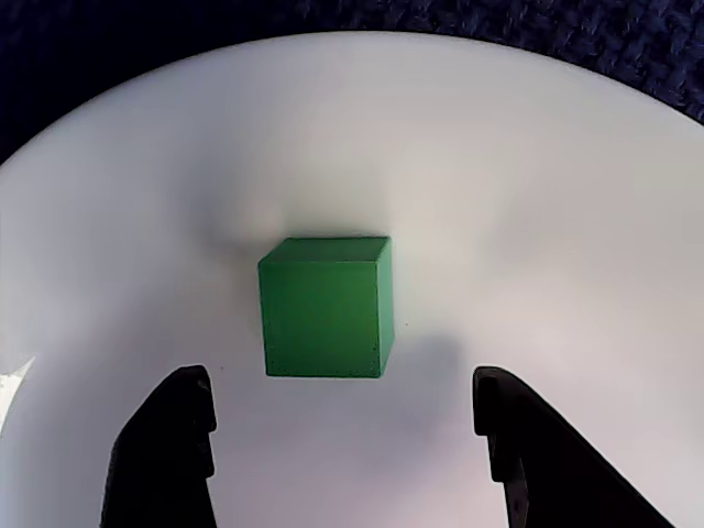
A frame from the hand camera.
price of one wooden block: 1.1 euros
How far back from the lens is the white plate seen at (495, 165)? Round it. ~10 cm
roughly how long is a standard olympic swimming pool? 50 metres
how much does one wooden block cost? one wooden block costs 1.1 euros.
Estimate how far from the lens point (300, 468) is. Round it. ~12 cm
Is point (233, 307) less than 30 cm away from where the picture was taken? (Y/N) Y
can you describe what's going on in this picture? a green block is sitting on a white plate, with dark woven fabric showing behind the plate's rim. two black gripper fingers reach in from the bottom, one on each side.
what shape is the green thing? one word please cube
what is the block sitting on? a white plate
